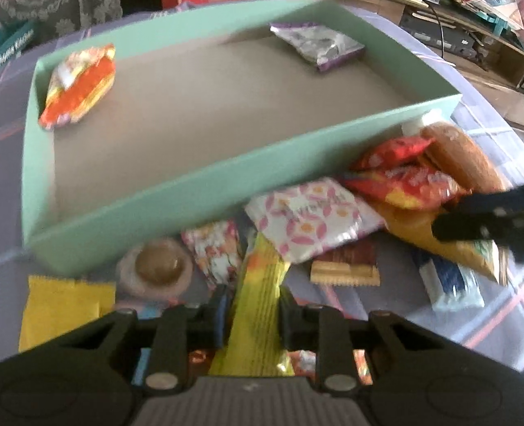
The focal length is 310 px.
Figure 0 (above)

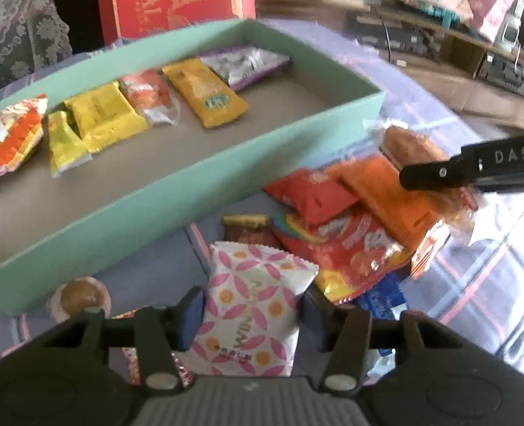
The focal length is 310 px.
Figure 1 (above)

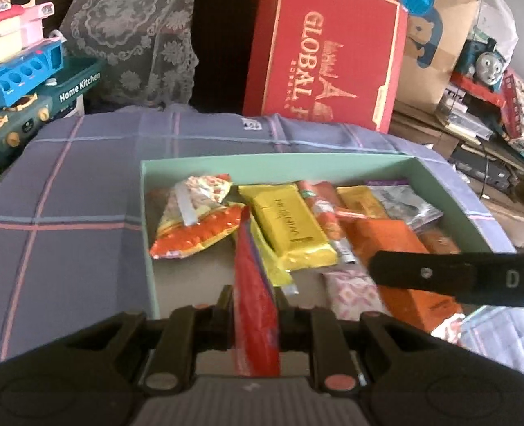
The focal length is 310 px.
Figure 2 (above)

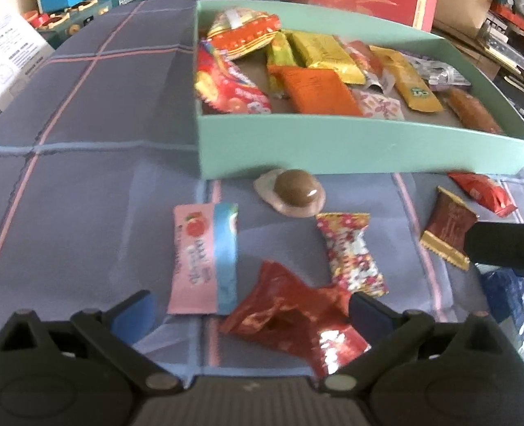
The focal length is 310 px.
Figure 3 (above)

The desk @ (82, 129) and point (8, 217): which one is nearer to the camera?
Point (8, 217)
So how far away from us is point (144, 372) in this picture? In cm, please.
6.1 cm
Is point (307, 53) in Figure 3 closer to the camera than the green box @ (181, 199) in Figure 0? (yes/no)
No
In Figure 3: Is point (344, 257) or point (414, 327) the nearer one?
Point (414, 327)
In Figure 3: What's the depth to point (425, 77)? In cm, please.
33.4 cm
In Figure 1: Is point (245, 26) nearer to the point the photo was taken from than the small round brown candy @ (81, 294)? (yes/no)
No
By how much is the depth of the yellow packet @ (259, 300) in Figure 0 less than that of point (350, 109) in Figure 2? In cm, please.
49.9 cm
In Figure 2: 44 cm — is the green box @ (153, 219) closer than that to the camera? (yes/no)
Yes
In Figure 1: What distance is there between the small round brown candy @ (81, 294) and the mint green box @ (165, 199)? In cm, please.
8.8 cm
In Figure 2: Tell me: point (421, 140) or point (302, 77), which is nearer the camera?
Point (302, 77)
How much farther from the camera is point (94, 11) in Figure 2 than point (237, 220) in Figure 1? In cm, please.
49.4 cm
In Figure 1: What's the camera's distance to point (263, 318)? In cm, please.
11.9 cm
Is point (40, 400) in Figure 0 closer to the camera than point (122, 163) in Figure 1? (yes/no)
Yes
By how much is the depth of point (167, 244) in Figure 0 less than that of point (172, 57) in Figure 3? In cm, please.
12.0 cm
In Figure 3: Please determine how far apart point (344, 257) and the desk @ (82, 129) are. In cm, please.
23.8 cm
